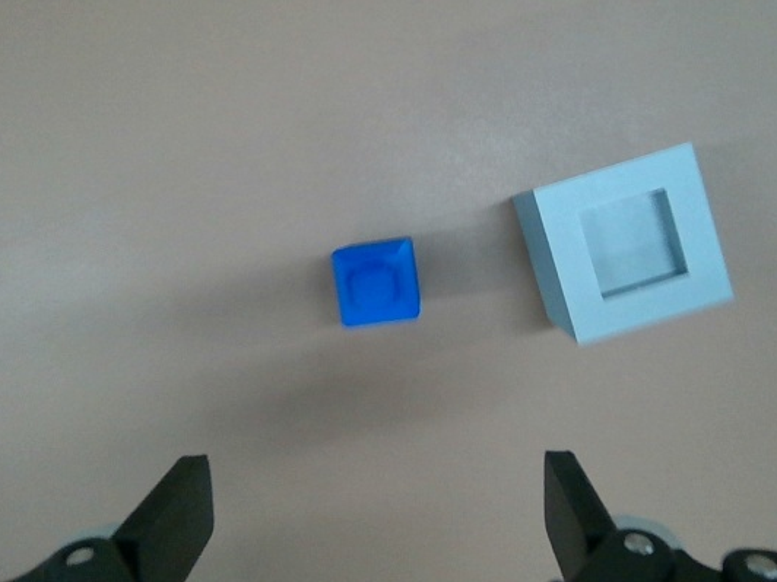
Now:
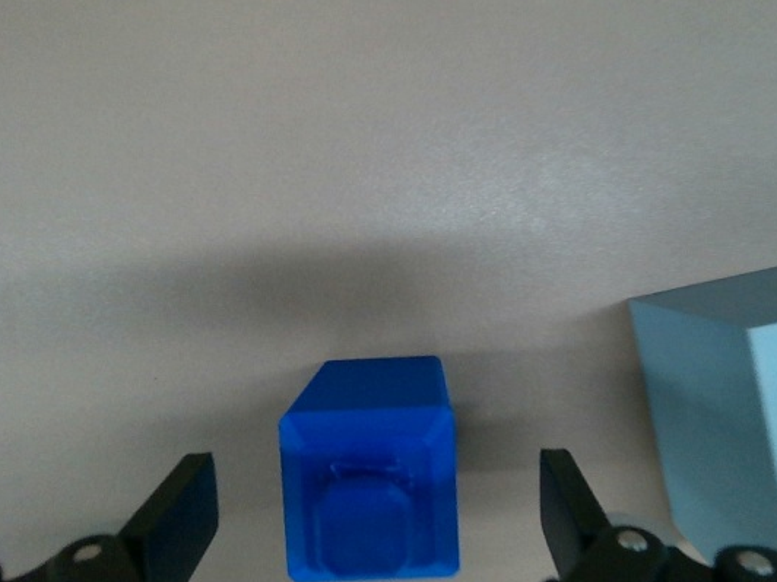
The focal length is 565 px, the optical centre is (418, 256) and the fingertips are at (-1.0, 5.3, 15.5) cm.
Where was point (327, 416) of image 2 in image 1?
[352, 247]
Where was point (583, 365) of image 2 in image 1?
[490, 234]
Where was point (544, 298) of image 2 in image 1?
[465, 201]
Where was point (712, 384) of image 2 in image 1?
[532, 225]
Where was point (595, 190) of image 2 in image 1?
[488, 137]
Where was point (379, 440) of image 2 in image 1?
[377, 257]
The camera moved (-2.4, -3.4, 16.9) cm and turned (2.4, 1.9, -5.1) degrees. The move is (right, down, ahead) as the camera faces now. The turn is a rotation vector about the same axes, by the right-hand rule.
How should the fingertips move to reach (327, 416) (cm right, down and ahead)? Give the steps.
Match in image 1: (352, 247)
Lens distortion: small
Without the rotation = (352, 247) rotated by (-2.4, -1.9, 5.1) degrees = (333, 264)
Shift in y = 264 - 416 = -152 px
Pixels from centre = 264 - 256 = 8 px
Depth = (focal length * move down - pixels from centre * move ahead) / shift = (565 * (-3.4) - 8 * 16.9) / (-152) = (-1921 - 135.2) / (-152) = -2056.2 / (-152) = 13.5 cm
Right of the camera = (x - centre x) * depth / focal length = (327 - 418) * 13.5 / 565 = -2.2 cm
Down from the camera = (y - centre y) * depth / focal length = (416 - 256) * 13.5 / 565 = 3.8 cm
From the fingertips = (right, down, depth) - fingertips = (-2.2, 3.8, 13.5) - (-1.0, 5.3, 15.5) = (-1.2, -1.5, -2.0) cm
If I closed now, would that point be between the fingertips? maybe
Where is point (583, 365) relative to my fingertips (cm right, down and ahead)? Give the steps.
Match in image 1: (490, 234)
Lens distortion: small
Without the rotation = (490, 234) rotated by (-2.4, -1.9, 5.1) degrees = (472, 263)
Shift in x = 472 - 583 = -111 px
Pixels from centre = 472 - 418 = 54 px
Depth = (focal length * move right - pixels from centre * move ahead) / shift = (565 * (-2.4) - 54 * 16.9) / (-111) = (-1356 - 912.6) / (-111) = -2268.6 / (-111) = 20.4 cm
Right of the camera = (x - centre x) * depth / focal length = (583 - 418) * 20.4 / 565 = 6.0 cm
Down from the camera = (y - centre y) * depth / focal length = (365 - 256) * 20.4 / 565 = 3.9 cm
From the fingertips = (right, down, depth) - fingertips = (6.0, 3.9, 20.4) - (-1.0, 5.3, 15.5) = (7.0, -1.4, 4.9) cm
If I closed now, would that point be between the fingertips? no
